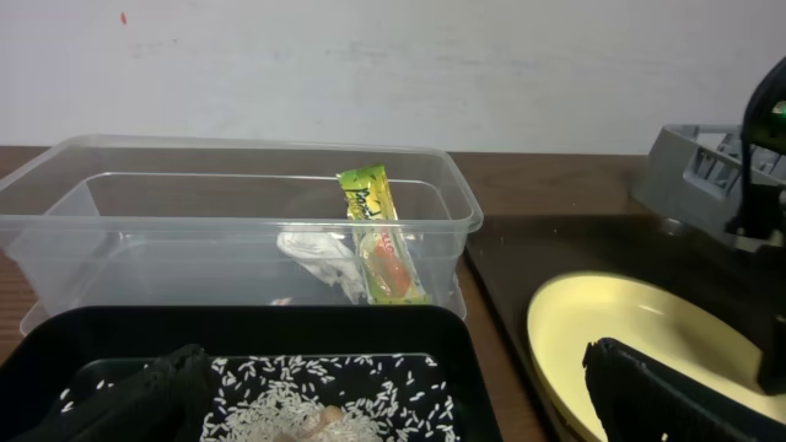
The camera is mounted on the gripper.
Query: Forward gap along the tool axis between gripper tips and the snack wrapper?
1: 29 centimeters 2: 17 centimeters 3: 10 centimeters
Result: 2
